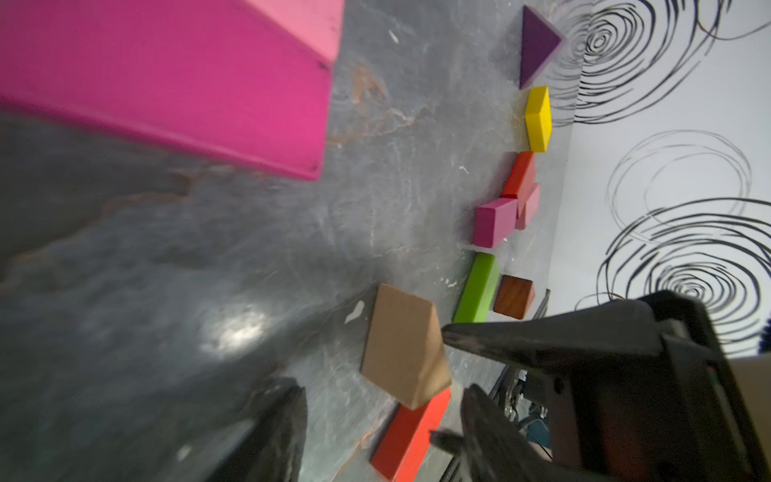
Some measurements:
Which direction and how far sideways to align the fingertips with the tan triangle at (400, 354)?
Right by 0.8 centimeters.

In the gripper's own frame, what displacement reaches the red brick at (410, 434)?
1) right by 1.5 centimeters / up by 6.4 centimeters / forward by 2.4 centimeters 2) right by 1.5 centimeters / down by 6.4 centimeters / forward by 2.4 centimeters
2)

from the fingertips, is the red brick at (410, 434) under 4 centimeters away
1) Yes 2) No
2)

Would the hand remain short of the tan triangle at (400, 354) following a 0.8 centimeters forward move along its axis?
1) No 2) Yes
2)

